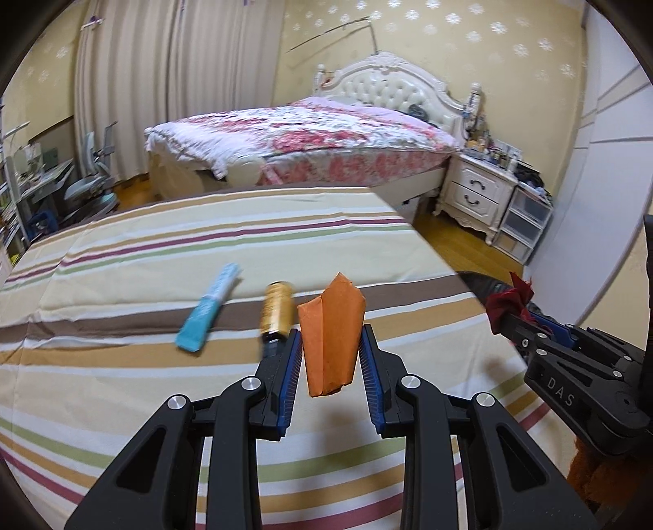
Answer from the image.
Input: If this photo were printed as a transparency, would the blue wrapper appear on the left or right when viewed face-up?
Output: left
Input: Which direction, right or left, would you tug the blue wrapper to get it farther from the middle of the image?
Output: left
